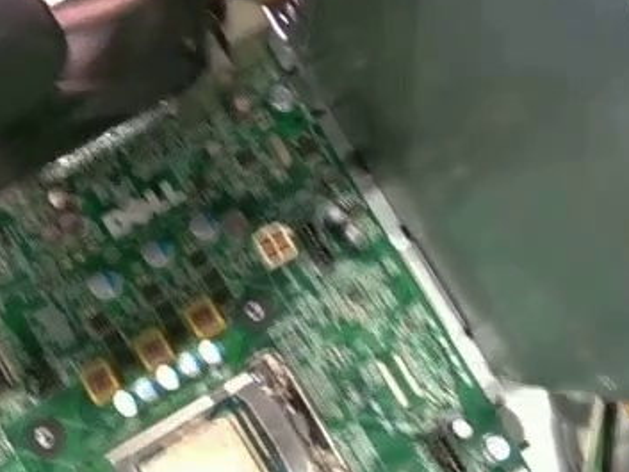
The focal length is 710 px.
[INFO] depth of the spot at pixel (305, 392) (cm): 22.1
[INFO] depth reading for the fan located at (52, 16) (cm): 12.8
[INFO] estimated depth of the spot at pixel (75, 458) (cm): 21.2
